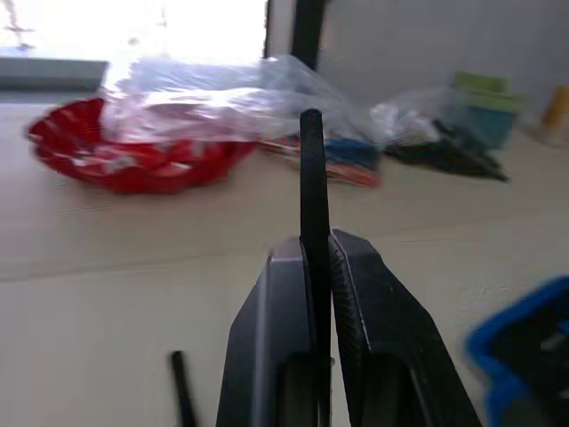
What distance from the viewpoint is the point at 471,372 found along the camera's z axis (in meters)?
0.191

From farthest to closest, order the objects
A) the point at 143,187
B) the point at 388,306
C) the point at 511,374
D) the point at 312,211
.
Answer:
the point at 143,187 > the point at 511,374 > the point at 312,211 > the point at 388,306

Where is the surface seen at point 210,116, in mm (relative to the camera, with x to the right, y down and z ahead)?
(-72, -94, 341)

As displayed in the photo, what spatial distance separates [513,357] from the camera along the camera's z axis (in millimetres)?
201

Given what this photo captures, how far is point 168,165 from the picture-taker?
313mm

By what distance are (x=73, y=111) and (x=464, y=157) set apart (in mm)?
455

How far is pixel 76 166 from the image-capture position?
11.94 inches

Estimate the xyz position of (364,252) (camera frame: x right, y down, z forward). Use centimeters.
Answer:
(1.8, 0.9, 7.7)

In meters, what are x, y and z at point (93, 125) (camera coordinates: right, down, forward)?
(-0.215, -0.098, 0.391)

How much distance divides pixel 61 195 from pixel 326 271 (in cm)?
30.7

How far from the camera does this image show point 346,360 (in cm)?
6.7

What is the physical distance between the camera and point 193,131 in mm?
335

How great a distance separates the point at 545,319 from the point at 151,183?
315 mm

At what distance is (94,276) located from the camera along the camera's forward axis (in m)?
0.231

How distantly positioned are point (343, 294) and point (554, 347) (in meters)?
0.213

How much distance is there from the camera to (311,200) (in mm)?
95

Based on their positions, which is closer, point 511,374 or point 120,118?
point 511,374

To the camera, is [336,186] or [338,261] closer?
[338,261]

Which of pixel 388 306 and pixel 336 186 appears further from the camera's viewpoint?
pixel 336 186

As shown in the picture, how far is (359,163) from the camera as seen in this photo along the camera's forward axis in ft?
1.299

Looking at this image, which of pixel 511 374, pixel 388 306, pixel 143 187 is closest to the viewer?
pixel 388 306

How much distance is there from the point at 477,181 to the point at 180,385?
397 mm

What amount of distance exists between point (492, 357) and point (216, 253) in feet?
0.623
